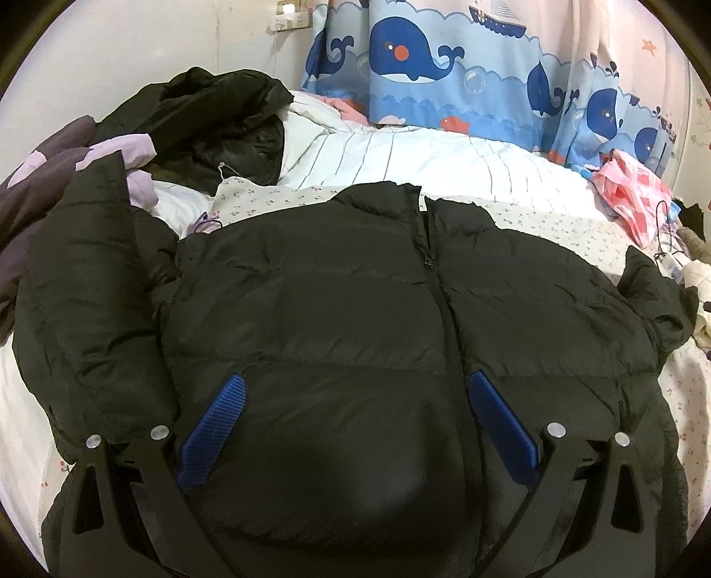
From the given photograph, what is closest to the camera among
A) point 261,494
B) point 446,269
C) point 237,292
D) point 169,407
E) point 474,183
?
point 261,494

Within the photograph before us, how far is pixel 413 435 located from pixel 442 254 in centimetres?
24.0

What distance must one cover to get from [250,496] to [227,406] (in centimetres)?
6.9

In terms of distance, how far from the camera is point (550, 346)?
194mm

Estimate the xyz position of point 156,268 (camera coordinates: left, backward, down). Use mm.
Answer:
(223, -246, -33)

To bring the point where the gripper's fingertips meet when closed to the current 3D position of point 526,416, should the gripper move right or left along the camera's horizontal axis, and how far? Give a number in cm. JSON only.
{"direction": "right", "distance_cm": 5.7}

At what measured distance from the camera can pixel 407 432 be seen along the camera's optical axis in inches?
5.77

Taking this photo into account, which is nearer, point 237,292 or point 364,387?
point 364,387

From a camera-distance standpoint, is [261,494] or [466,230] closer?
[261,494]

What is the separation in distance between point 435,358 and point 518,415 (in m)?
0.12

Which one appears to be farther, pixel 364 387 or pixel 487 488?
pixel 364 387

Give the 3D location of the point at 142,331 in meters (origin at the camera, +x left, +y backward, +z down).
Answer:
(0.145, -0.144, 0.023)

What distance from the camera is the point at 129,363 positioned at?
0.12 m

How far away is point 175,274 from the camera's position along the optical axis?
0.26 meters

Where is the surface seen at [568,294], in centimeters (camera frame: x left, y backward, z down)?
(-25.2, -25.2, -0.4)

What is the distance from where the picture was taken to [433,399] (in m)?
0.17

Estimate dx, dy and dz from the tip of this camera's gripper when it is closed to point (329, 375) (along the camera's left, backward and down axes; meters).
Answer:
(0.017, -0.045, 0.016)

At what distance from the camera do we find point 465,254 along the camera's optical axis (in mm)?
323

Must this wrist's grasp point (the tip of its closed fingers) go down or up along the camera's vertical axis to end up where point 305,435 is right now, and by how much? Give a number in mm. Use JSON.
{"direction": "down", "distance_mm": 45}

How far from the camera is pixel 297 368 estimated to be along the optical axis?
7.03 inches

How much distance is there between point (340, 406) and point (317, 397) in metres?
0.01

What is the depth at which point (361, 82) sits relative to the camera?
0.67 m

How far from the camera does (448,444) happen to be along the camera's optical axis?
14.1 centimetres

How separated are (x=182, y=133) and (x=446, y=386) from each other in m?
0.55

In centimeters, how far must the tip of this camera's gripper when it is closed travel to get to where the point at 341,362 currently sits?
5.7

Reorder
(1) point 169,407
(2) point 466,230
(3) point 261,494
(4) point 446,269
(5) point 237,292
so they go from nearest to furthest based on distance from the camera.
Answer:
(3) point 261,494 < (1) point 169,407 < (5) point 237,292 < (4) point 446,269 < (2) point 466,230

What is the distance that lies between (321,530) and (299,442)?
0.176 ft
